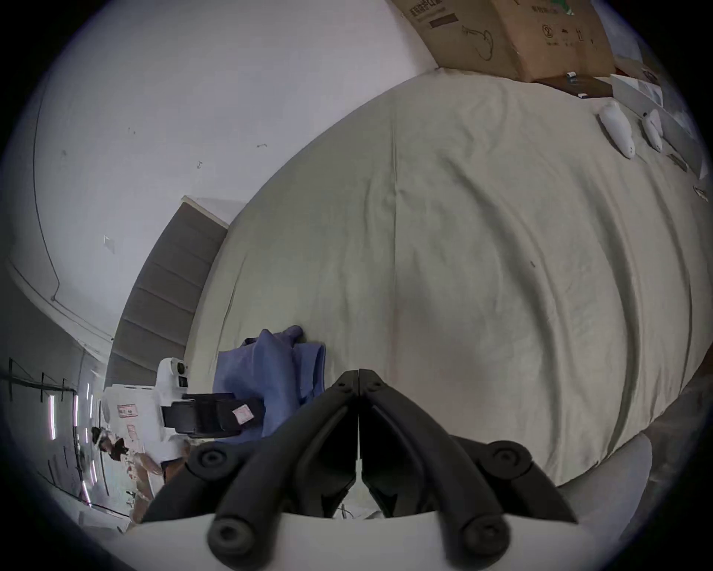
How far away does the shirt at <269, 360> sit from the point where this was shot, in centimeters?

22.2 centimetres.

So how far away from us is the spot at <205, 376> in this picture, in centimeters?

44.7 centimetres.

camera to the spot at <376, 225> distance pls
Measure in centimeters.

27.7 centimetres.

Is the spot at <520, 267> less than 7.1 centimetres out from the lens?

Nope.

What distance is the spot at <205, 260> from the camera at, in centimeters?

97.5 centimetres.

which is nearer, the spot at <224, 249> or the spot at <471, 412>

The spot at <471, 412>.

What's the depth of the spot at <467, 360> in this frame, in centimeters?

14.7 centimetres.

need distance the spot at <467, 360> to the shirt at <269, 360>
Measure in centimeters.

20.5 centimetres.

